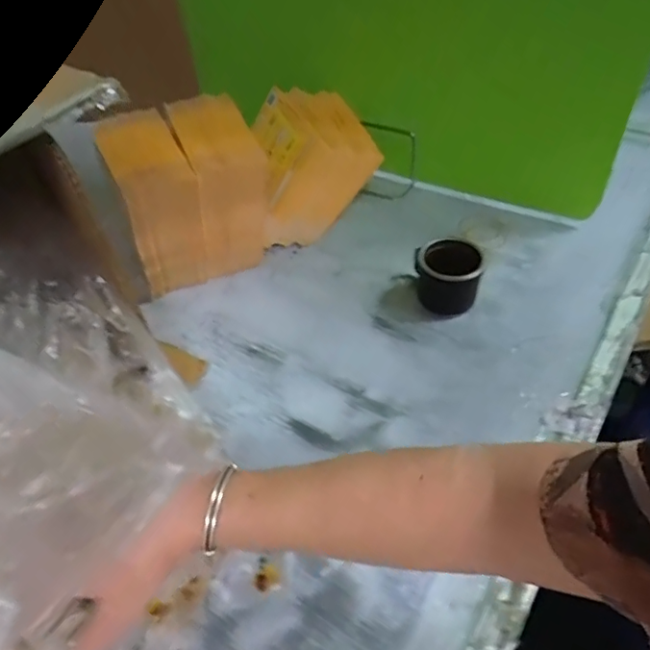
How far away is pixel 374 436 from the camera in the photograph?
47.6 cm

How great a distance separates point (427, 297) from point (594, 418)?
19.5 cm

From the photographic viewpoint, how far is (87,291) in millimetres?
395

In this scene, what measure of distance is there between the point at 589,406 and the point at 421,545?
266mm

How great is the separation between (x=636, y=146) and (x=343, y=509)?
2.458 feet

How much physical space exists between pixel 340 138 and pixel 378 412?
31.0 cm

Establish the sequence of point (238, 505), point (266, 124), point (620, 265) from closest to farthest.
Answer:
point (238, 505)
point (620, 265)
point (266, 124)

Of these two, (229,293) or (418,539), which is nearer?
(418,539)

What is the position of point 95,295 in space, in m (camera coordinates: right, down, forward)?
(-0.166, -0.021, 0.398)

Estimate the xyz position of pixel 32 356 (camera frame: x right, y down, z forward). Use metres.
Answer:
(-0.181, 0.019, 0.341)

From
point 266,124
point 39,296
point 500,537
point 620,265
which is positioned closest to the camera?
point 500,537

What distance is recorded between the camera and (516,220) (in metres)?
0.668

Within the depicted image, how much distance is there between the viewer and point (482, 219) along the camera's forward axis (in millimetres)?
672

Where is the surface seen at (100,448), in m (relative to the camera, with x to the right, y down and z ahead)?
(-0.122, 0.067, 0.300)

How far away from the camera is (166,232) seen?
0.574m

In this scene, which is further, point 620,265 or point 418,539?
point 620,265

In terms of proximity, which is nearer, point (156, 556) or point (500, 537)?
point (500, 537)

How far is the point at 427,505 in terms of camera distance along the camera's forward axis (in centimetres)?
28.4

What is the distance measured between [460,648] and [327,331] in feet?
0.975

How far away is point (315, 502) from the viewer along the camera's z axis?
298 mm

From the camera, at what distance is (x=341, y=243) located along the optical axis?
70.9 centimetres

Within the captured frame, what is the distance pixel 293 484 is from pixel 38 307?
0.202m

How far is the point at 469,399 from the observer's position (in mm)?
497
